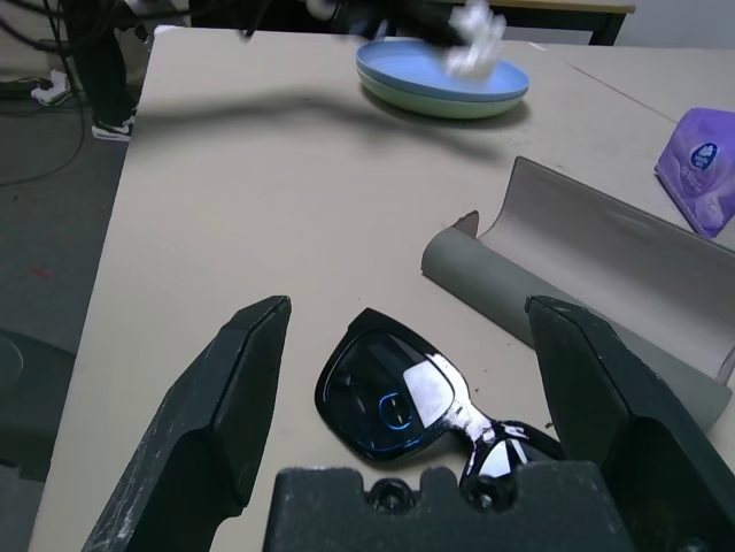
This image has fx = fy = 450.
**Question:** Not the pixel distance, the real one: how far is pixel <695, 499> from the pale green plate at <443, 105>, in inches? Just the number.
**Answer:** 16.4

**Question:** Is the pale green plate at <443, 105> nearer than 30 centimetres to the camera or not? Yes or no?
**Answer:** No.

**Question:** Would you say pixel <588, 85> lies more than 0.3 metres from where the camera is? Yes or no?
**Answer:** Yes.

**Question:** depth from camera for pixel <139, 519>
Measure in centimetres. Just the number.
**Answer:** 6.1

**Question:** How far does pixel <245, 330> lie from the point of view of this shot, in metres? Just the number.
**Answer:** 0.100

